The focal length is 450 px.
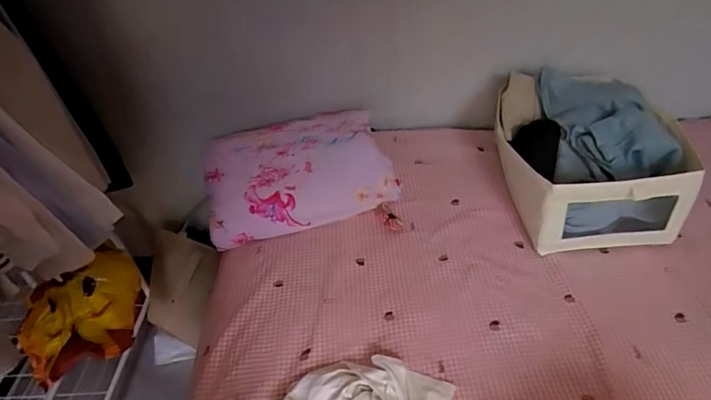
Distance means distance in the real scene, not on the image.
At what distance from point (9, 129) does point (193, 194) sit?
0.68m

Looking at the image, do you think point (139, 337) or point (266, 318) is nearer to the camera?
point (266, 318)

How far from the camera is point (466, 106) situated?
1098 mm

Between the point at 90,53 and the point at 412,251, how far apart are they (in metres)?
0.93

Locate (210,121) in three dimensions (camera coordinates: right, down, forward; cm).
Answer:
(-38.3, -20.8, 119.3)

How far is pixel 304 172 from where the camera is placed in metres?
0.94

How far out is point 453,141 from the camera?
1097 mm

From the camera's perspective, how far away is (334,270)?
85.2 cm

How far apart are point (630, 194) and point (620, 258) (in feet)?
0.46

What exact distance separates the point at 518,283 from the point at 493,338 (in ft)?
0.44

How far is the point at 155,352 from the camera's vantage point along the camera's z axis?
1.32 meters

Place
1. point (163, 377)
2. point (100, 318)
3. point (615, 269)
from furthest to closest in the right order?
point (163, 377)
point (100, 318)
point (615, 269)

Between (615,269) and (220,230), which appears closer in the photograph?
(615,269)

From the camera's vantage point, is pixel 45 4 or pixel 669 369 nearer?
pixel 669 369

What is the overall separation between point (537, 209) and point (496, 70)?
0.37m

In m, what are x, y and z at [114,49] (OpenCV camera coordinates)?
(-0.584, -0.365, 1.095)

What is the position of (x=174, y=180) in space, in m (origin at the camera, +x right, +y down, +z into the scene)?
(-0.554, -0.060, 1.380)

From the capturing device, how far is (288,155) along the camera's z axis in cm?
96.0

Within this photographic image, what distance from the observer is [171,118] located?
4.048 ft

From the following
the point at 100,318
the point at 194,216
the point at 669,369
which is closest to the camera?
the point at 669,369

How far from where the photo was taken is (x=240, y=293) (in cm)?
86.1

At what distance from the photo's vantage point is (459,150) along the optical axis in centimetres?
107.9

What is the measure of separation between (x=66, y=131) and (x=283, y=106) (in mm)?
437
